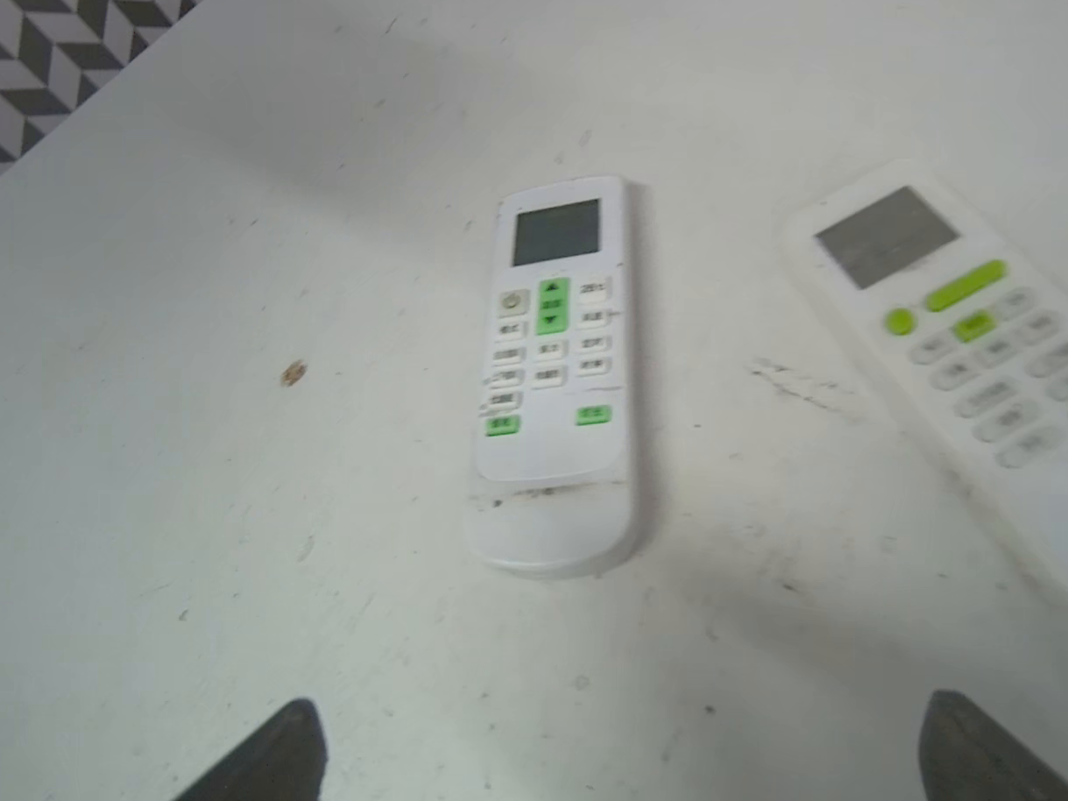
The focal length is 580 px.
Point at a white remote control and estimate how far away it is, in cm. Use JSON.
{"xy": [549, 512], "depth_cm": 17.8}
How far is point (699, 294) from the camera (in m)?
0.218
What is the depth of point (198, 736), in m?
0.186
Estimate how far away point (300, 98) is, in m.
0.347
